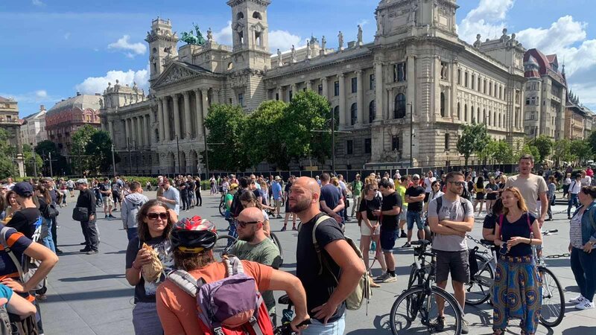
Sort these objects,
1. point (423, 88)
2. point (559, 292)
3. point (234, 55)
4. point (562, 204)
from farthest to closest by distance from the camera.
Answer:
point (234, 55)
point (423, 88)
point (562, 204)
point (559, 292)

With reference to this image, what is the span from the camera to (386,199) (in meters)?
6.86

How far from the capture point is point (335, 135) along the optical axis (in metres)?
47.8

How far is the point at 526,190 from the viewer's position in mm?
5809

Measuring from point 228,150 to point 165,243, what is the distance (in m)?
44.8

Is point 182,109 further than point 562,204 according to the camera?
Yes

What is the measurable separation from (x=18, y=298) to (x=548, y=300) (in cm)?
623

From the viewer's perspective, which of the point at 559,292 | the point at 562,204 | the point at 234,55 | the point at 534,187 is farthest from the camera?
the point at 234,55

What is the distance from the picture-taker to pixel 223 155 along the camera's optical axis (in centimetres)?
4731

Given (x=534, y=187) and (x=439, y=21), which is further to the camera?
(x=439, y=21)

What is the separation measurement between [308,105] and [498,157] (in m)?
24.9

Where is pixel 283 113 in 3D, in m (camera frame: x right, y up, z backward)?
(-1.70, 6.31, -41.09)

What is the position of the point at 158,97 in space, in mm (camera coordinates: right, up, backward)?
(-27352, 13785, -68875)

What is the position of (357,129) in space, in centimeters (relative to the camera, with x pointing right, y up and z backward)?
(816, 518, -4847)

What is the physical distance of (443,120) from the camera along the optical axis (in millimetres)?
40844

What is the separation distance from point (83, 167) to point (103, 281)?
3286 inches

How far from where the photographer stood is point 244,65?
57781 mm

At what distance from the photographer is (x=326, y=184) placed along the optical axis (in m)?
8.56

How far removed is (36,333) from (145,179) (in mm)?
40742

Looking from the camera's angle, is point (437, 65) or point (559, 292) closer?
point (559, 292)

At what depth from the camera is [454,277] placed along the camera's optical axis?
14.8 feet

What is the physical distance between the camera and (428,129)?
39531mm

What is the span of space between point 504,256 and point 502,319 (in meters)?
0.75
